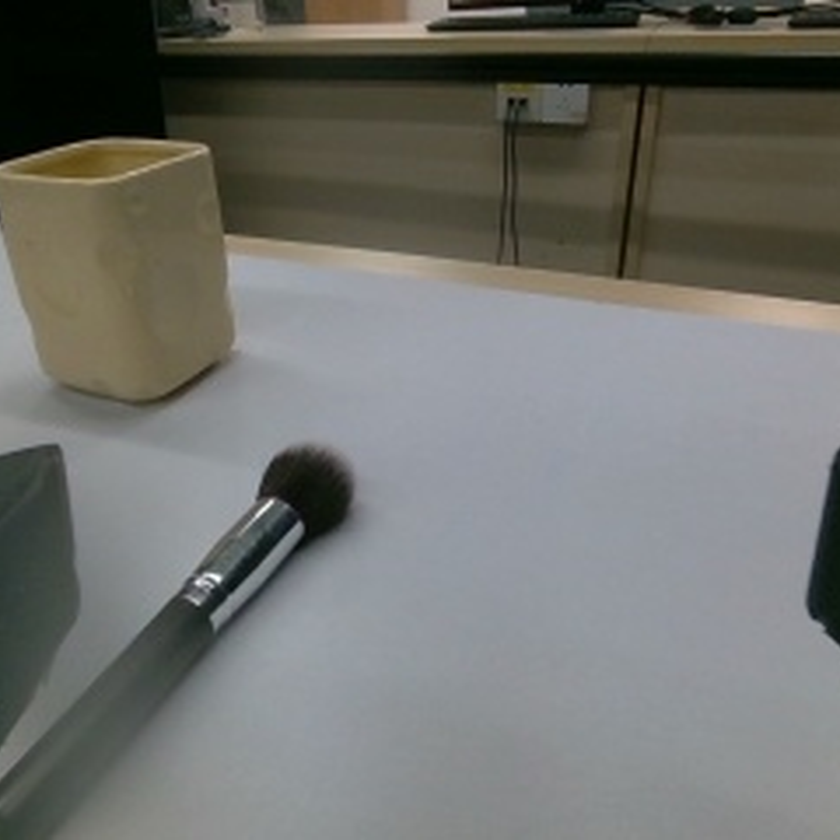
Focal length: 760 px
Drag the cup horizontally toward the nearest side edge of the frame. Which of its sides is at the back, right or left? Right.
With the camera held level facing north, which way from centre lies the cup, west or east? West.
